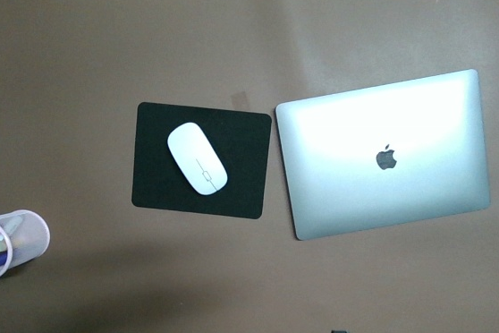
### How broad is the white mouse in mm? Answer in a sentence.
That'd be about 56mm.

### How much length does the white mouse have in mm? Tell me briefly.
around 110mm

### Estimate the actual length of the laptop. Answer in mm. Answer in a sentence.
It's 300mm long.

